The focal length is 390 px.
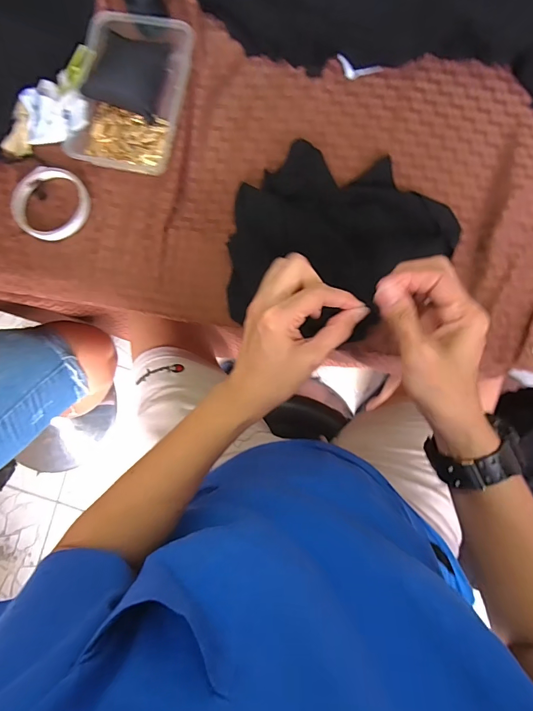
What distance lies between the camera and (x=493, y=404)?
1.873ft

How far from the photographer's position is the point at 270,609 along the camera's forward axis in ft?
0.804

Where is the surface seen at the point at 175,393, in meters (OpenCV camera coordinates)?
(-0.137, 0.056, 0.576)

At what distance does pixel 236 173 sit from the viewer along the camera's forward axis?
17.99 inches

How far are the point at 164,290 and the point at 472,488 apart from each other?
36.0cm

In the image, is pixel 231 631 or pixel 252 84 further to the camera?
pixel 252 84

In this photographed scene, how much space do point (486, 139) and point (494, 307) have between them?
200 mm

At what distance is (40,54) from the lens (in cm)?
48.3

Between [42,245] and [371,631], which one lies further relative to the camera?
[42,245]

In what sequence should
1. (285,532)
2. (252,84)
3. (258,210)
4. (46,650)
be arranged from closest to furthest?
1. (46,650)
2. (285,532)
3. (258,210)
4. (252,84)

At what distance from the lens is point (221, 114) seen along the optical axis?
46.9 centimetres

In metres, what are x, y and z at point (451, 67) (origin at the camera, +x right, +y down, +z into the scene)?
(0.218, -0.341, 0.452)

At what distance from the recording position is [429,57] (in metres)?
0.451

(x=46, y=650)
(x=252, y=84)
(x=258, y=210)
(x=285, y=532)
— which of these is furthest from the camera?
(x=252, y=84)

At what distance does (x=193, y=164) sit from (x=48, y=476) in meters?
1.056

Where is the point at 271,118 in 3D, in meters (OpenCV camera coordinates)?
(0.006, -0.286, 0.458)

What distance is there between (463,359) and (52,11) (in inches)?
25.23

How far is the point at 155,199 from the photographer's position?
0.446m

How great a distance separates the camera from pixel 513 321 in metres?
0.435

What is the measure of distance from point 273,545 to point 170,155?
425 mm

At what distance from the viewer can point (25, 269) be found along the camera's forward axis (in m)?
0.445

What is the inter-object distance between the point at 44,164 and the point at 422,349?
475mm

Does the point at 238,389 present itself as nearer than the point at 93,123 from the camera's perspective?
Yes
